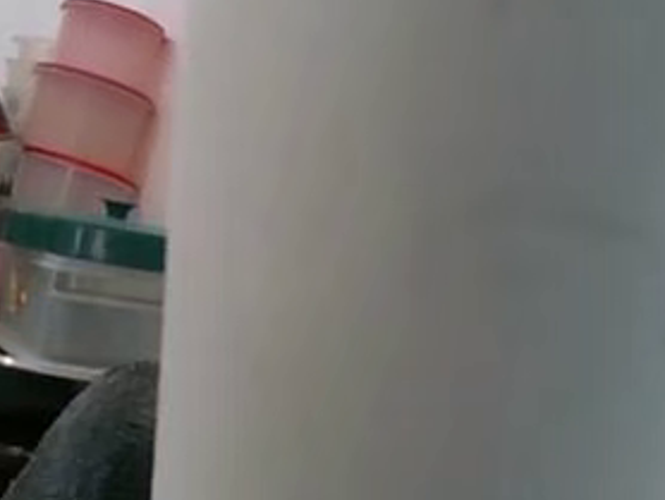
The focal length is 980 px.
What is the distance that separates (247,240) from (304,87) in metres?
0.011

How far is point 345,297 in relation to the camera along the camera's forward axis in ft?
0.217

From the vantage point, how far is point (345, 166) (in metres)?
0.064

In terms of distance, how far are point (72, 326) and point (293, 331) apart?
1199mm

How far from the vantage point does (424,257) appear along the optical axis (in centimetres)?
6.4

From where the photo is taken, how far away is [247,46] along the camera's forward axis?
6.7cm

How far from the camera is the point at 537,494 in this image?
0.067 m

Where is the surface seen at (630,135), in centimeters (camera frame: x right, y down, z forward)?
(1.8, -0.7, 6.3)

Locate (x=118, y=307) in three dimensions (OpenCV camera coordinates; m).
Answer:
(-0.275, 0.075, 1.239)

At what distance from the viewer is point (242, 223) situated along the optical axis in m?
0.068

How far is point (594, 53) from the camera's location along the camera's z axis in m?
0.061

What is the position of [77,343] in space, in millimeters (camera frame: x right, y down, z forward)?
(-325, 120, 1225)

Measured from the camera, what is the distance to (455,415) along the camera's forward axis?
66 mm

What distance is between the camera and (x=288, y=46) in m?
0.065
